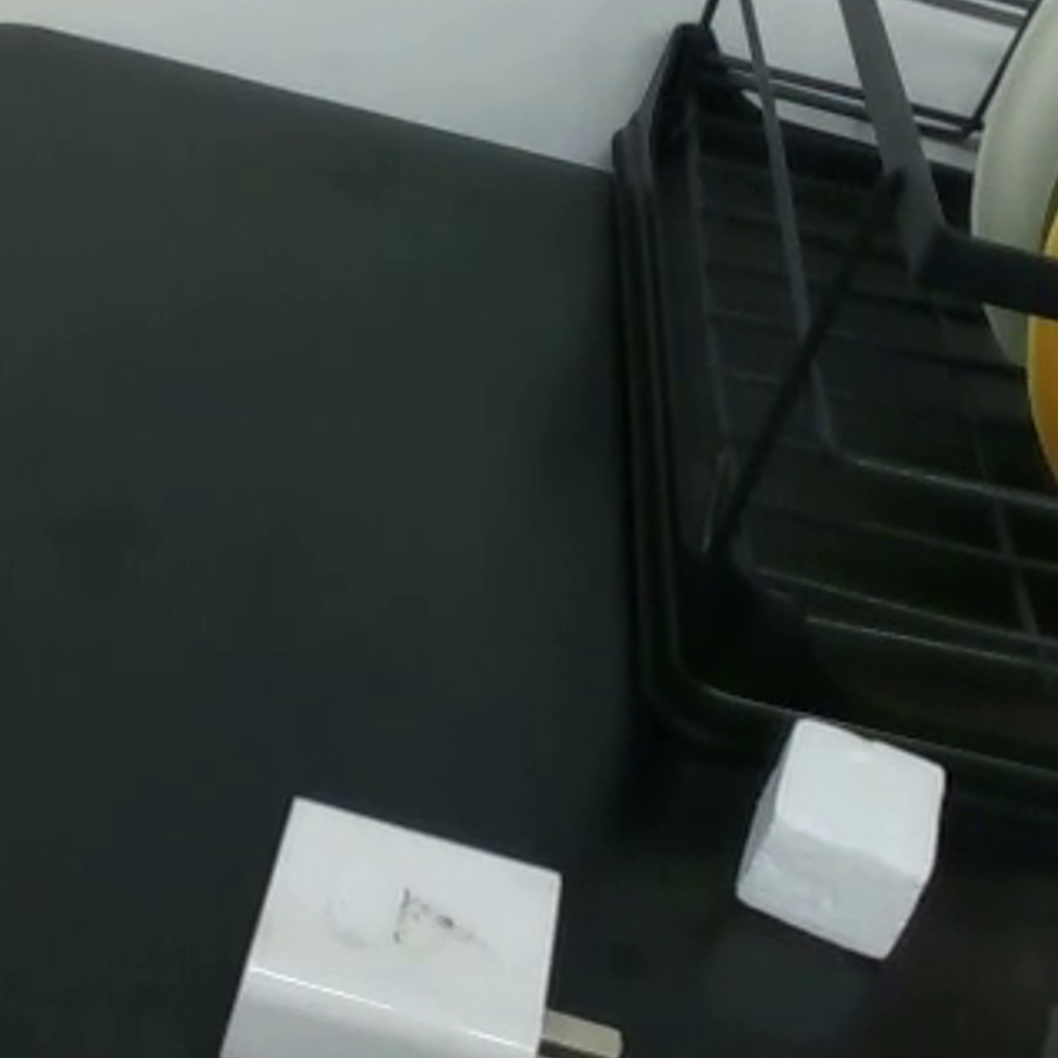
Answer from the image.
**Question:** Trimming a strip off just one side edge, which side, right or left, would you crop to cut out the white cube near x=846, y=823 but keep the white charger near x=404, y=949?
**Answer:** right

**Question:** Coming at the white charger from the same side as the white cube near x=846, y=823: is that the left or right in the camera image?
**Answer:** right

